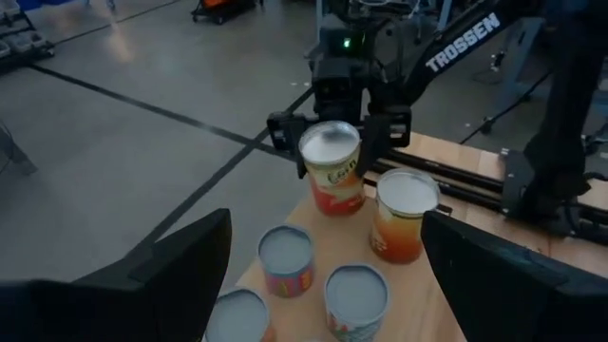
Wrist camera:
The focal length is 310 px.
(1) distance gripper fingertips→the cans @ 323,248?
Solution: The cans @ 323,248 is 0.297 metres away.
